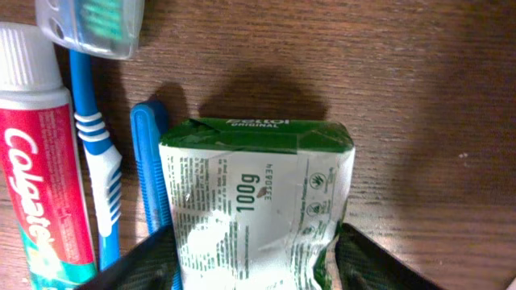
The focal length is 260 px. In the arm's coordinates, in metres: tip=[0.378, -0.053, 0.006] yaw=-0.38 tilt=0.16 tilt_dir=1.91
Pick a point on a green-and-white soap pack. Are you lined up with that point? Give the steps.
Green-and-white soap pack: at (258, 193)
Spot straight below the gripper: (255, 238)
Offset right in the picture ≈ 0.002 m
Offset up in the picture ≈ 0.027 m
Picture right, in the arm's axes = (cos(yaw), sin(yaw)) = (cos(-0.38), sin(-0.38)) = (0.929, -0.371)
Picture up, in the arm's axes = (-sin(yaw), cos(yaw)) = (0.371, 0.929)
Move = offset right · picture right + offset up · picture up = 0.002 · (0.929, -0.371) + 0.027 · (0.371, 0.929) = (0.012, 0.024) m
Goal = tip + move = (0.378, -0.053) + (0.012, 0.024) = (0.390, -0.029) m
Distance to move = √(0.012² + 0.024²) = 0.027 m
Lined up (within 0.02 m)? 0.027 ≥ 0.02, so no
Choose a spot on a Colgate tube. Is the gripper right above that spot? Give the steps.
Colgate tube: at (40, 177)
Spot straight below the gripper: (255, 238)
Offset right in the picture ≈ -0.075 m
Offset up in the picture ≈ 0.023 m
Picture right, in the arm's axes = (cos(yaw), sin(yaw)) = (cos(-0.38), sin(-0.38)) = (0.929, -0.371)
Picture up, in the arm's axes = (-sin(yaw), cos(yaw)) = (0.371, 0.929)
Move = offset right · picture right + offset up · picture up = -0.075 · (0.929, -0.371) + 0.023 · (0.371, 0.929) = (-0.061, 0.049) m
Goal = tip + move = (0.378, -0.053) + (-0.061, 0.049) = (0.317, -0.004) m
Distance to move = √((-0.061)² + 0.049²) = 0.078 m
Lined up (within 0.02 m)? 0.078 ≥ 0.02, so no
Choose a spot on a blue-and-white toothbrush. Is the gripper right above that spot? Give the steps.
Blue-and-white toothbrush: at (95, 153)
Spot straight below the gripper: (255, 238)
Offset right in the picture ≈ -0.059 m
Offset up in the picture ≈ 0.029 m
Picture right, in the arm's axes = (cos(yaw), sin(yaw)) = (cos(-0.38), sin(-0.38)) = (0.929, -0.371)
Picture up, in the arm's axes = (-sin(yaw), cos(yaw)) = (0.371, 0.929)
Move = offset right · picture right + offset up · picture up = -0.059 · (0.929, -0.371) + 0.029 · (0.371, 0.929) = (-0.044, 0.049) m
Goal = tip + move = (0.378, -0.053) + (-0.044, 0.049) = (0.334, -0.004) m
Distance to move = √((-0.044)² + 0.049²) = 0.066 m
Lined up (within 0.02 m)? 0.066 ≥ 0.02, so no
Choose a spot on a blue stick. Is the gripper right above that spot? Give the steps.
Blue stick: at (150, 161)
Spot straight below the gripper: (255, 238)
Offset right in the picture ≈ -0.039 m
Offset up in the picture ≈ 0.027 m
Picture right, in the arm's axes = (cos(yaw), sin(yaw)) = (cos(-0.38), sin(-0.38)) = (0.929, -0.371)
Picture up, in the arm's axes = (-sin(yaw), cos(yaw)) = (0.371, 0.929)
Move = offset right · picture right + offset up · picture up = -0.039 · (0.929, -0.371) + 0.027 · (0.371, 0.929) = (-0.026, 0.040) m
Goal = tip + move = (0.378, -0.053) + (-0.026, 0.040) = (0.352, -0.013) m
Distance to move = √((-0.026)² + 0.040²) = 0.048 m
Lined up (within 0.02 m)? 0.048 ≥ 0.02, so no
